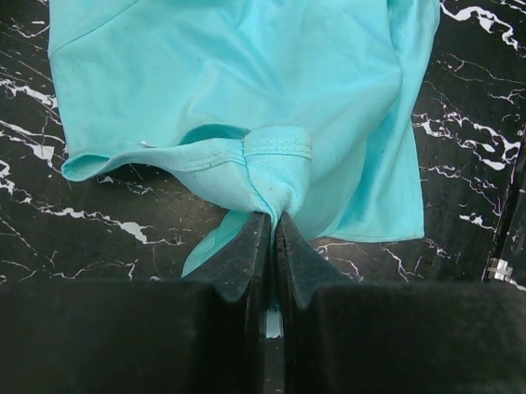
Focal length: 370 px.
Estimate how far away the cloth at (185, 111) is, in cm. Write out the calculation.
True size ≈ 32.3 cm
Edges: (60, 111), (411, 111)
Size in the image = 411 − 60 = 351 px
Distance from the camera = focal length × true size / size in the image = 370 × 32.3 / 351 = 34.0 cm
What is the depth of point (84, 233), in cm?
33.0
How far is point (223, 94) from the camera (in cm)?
33.2
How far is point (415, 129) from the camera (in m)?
0.379
